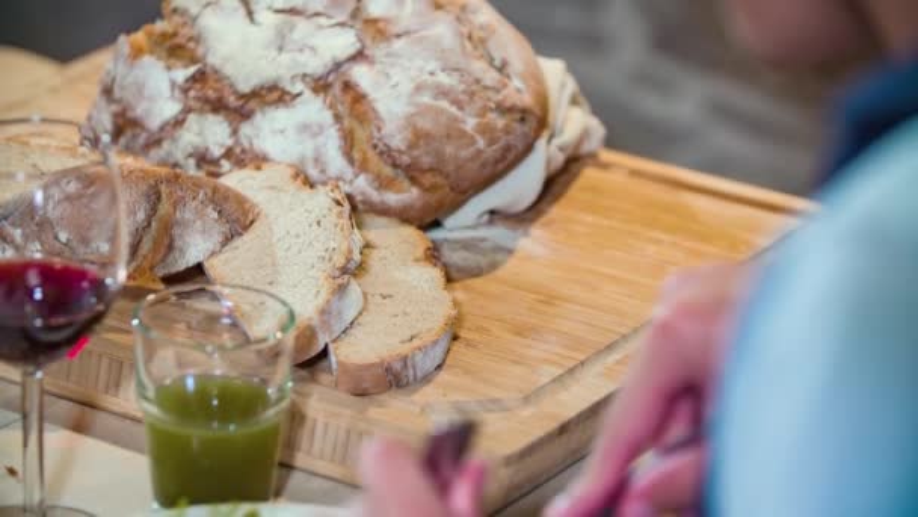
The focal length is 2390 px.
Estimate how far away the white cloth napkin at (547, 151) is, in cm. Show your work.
Edges: (557, 57), (454, 229)
Actual size ≈ 10.5 cm
Size in the image = sqrt((557 - 454)^2 + (229 - 57)^2) = 200 px
Distance from the camera = focal length * actual size / size in the image = 2390 * 10.5 / 200 = 125.5 cm
